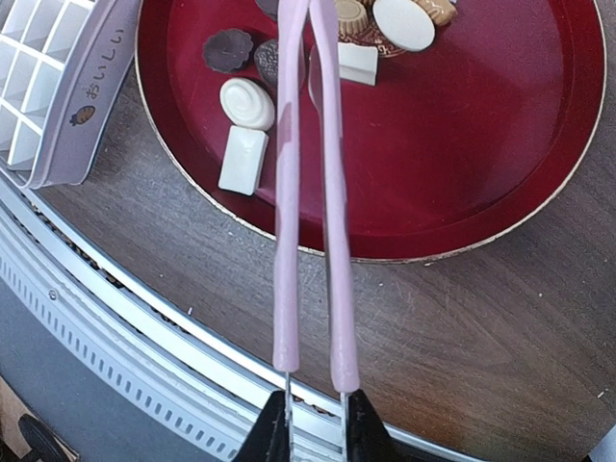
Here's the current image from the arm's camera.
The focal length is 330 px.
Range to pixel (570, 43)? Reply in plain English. The image puts pixel (570, 43) at a depth of 14.8 centimeters.
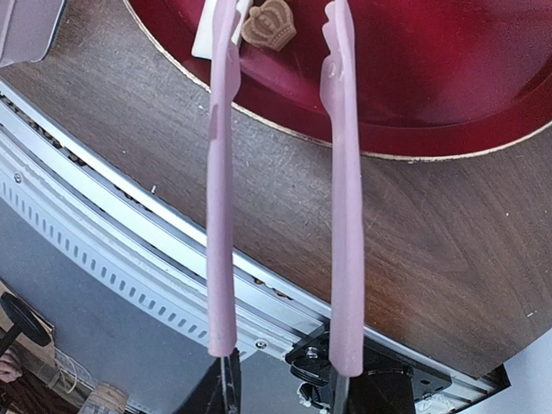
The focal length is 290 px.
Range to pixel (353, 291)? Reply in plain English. The image puts pixel (353, 291) at a depth of 6.7 centimeters.
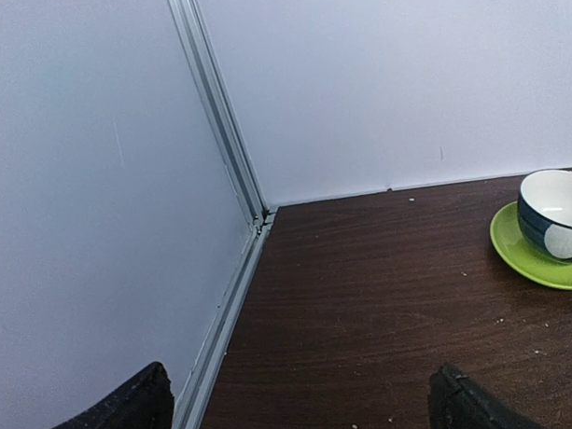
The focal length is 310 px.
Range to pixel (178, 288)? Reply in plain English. The image puts pixel (178, 288) at a depth of 30.8 centimeters.
